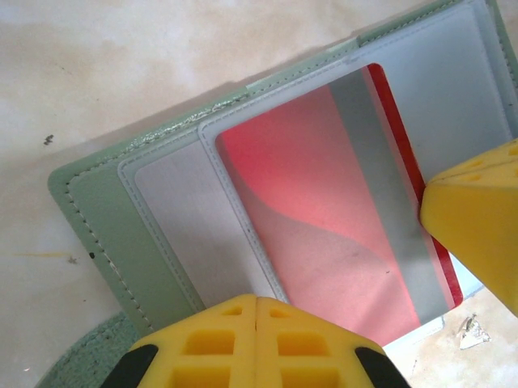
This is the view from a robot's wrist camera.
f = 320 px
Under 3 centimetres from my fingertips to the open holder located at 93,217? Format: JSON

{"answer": false}

